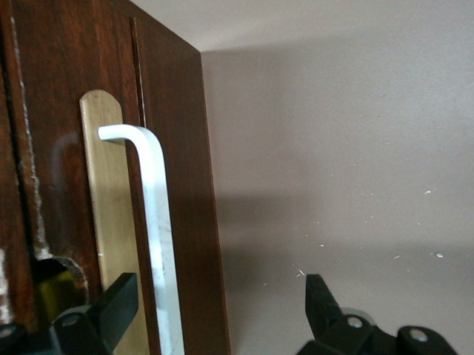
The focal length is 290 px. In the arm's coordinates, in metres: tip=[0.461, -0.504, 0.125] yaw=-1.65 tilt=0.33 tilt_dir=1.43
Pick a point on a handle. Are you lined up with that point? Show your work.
Handle: pixel (157, 222)
Going straight down, the gripper lands at: (272, 231)
Gap right in the image ≈ -0.027 m
Gap up in the image ≈ 0.041 m
Image right, in the arm's axes = (cos(yaw), sin(yaw)) = (cos(-1.65), sin(-1.65)) = (-0.079, -0.997)
Image up, in the arm's axes = (-sin(yaw), cos(yaw)) = (0.997, -0.079)
Move = gap right · image right + gap up · image up = -0.027 · (-0.079, -0.997) + 0.041 · (0.997, -0.079) = (0.043, 0.024) m
Goal = tip + move = (0.461, -0.504) + (0.043, 0.024) = (0.504, -0.480) m
Length of the move = √(0.043² + 0.024²) = 0.049 m
Lined up (within 0.02 m)? 0.049 ≥ 0.02, so no
